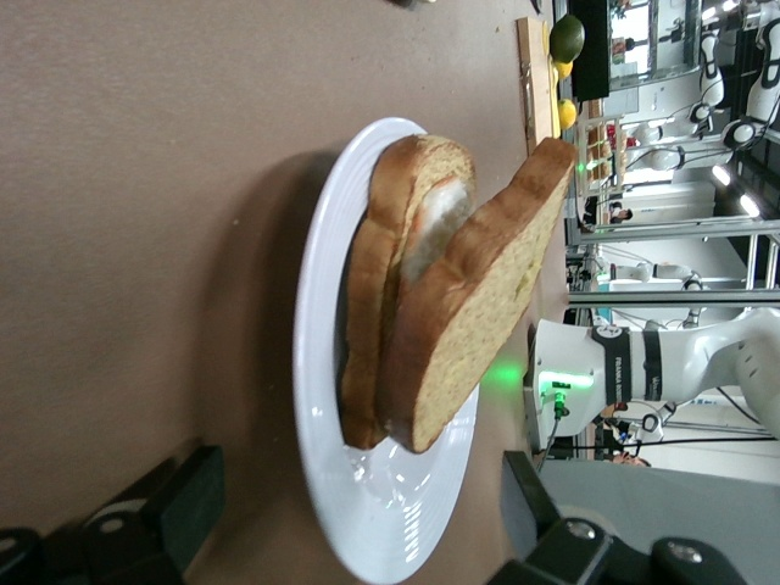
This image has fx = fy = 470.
The slice @ (456, 317) is to the right of the end effector, true? Answer: Yes.
How far would my fingertips travel in a straight line to get to the plate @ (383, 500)? Answer: 65 mm.
How far forward must the end effector still travel before its fingertips draw even with the slice @ (456, 317)? Answer: 14 mm.
